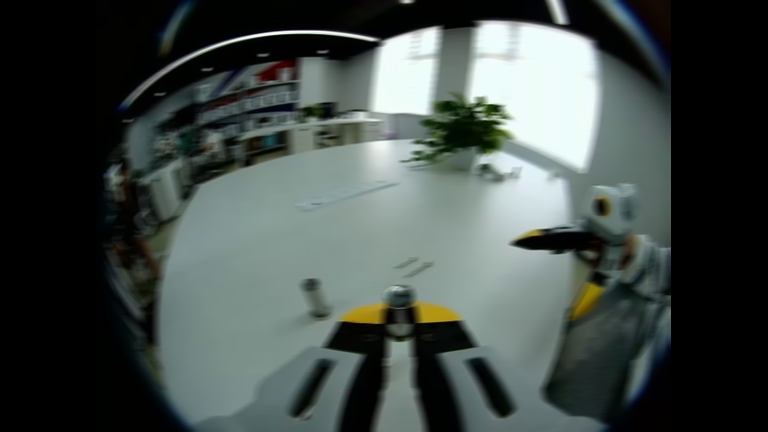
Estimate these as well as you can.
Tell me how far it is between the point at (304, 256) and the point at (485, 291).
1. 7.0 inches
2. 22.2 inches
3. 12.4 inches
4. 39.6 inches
3.

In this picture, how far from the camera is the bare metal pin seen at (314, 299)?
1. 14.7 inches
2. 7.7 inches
2.

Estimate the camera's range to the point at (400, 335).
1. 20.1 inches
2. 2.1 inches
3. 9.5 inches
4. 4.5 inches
4.

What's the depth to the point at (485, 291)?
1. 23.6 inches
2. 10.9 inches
2.

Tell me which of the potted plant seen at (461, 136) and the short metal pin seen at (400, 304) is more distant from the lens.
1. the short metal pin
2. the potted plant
2.

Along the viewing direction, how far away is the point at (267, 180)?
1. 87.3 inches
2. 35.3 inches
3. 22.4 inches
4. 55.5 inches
3.

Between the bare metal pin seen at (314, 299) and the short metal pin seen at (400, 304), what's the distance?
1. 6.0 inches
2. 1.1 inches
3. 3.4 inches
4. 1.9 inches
1.

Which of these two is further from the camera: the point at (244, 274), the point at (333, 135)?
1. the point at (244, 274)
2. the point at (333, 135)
2.

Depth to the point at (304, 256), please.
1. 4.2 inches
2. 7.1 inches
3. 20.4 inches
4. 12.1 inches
4.

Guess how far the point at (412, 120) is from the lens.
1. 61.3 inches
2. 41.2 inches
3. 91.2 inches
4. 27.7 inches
1.

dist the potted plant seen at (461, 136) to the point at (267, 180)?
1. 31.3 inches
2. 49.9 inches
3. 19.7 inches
1.

